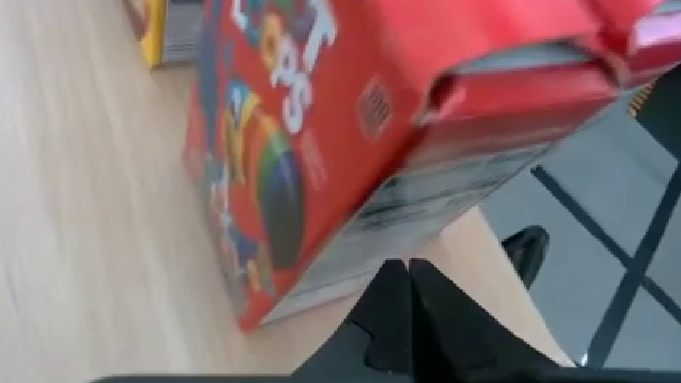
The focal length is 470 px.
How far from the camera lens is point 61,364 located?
0.420 feet

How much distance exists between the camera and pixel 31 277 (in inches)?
5.32

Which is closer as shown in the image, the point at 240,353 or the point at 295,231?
the point at 295,231

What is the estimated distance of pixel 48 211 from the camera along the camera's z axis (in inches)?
5.72

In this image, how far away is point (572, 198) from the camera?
1.46m

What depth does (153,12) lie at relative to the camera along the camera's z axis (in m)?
0.16

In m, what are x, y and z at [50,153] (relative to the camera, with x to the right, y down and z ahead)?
(-0.094, -0.012, 0.154)

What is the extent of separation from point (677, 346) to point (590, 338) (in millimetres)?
325

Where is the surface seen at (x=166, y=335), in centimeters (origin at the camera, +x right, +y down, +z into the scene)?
(-5.2, 4.4, 14.1)

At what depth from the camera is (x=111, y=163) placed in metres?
0.16

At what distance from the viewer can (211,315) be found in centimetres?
14.9

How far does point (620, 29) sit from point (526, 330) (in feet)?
0.45

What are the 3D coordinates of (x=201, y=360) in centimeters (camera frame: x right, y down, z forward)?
(-4.2, 5.1, 14.2)

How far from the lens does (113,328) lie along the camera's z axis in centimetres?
13.7

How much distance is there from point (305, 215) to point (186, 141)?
8.5 cm

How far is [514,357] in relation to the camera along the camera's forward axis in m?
0.06

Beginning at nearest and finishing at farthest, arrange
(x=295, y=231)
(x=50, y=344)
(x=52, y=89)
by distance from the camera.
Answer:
(x=295, y=231)
(x=50, y=344)
(x=52, y=89)

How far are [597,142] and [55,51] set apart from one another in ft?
5.99

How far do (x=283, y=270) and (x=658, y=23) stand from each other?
0.305 feet

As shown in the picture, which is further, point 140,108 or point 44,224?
point 140,108

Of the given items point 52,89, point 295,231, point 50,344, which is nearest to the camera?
point 295,231

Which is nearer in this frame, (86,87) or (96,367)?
(96,367)

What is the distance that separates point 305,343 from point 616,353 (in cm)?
134.3
